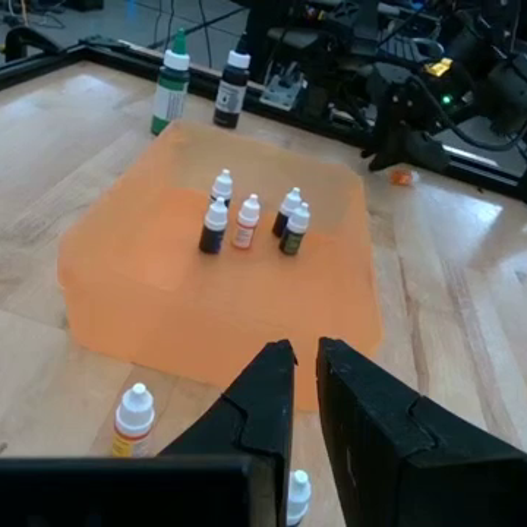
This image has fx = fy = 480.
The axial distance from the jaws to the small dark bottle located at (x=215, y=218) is 28 cm.
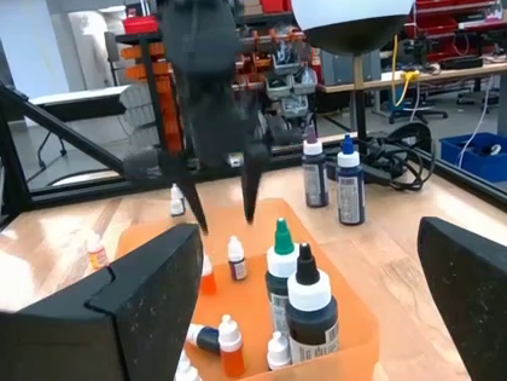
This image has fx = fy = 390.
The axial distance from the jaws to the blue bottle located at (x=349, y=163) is 37 cm.
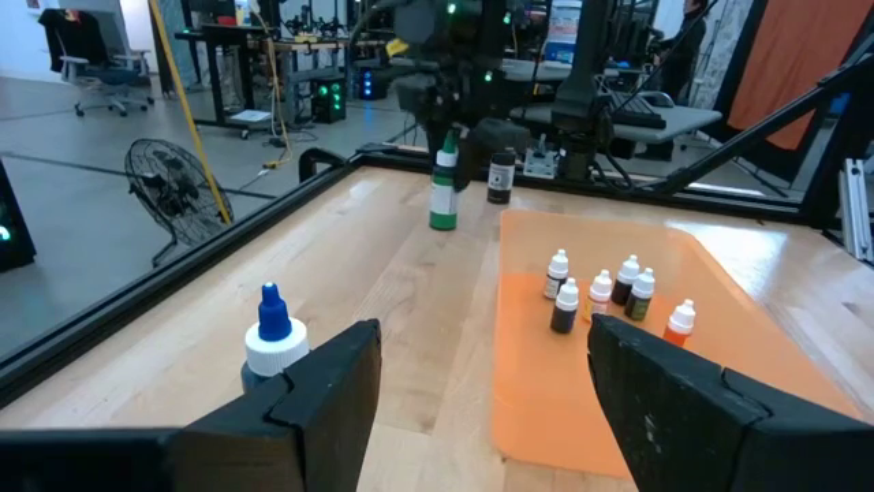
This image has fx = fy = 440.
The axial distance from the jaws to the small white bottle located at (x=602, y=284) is 25 cm.
